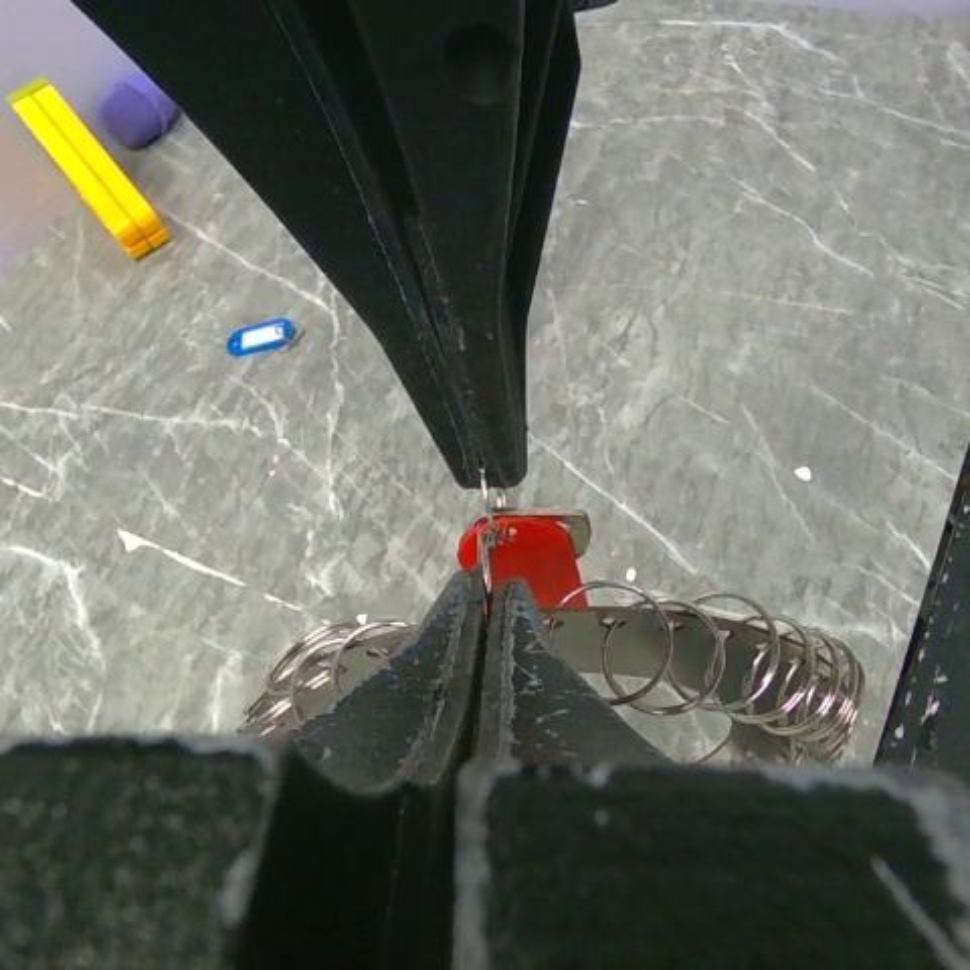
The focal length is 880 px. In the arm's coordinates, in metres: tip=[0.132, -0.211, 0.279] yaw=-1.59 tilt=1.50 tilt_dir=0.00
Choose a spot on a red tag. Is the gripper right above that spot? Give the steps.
Red tag: at (536, 544)
Going straight down, the gripper lands at: (626, 892)
Offset right in the image ≈ 0.005 m, after correcting for the viewing angle (in raw pixels, the point is left of the landing spot)
Offset up in the image ≈ 0.017 m
Image right, in the arm's axes = (cos(yaw), sin(yaw)) = (cos(-1.59), sin(-1.59)) = (-0.019, -1.000)
Image up, in the arm's axes = (-sin(yaw), cos(yaw)) = (1.000, -0.019)
Move = offset right * image right + offset up * image up = 0.005 * (-0.019, -1.000) + 0.017 * (1.000, -0.019) = (0.017, -0.005) m
Goal = tip + move = (0.132, -0.211) + (0.017, -0.005) = (0.149, -0.216) m
Length of the move = sqrt(0.017^2 + (-0.005)^2) = 0.018 m
Lined up (within 0.02 m)? 0.018 < 0.02, so yes
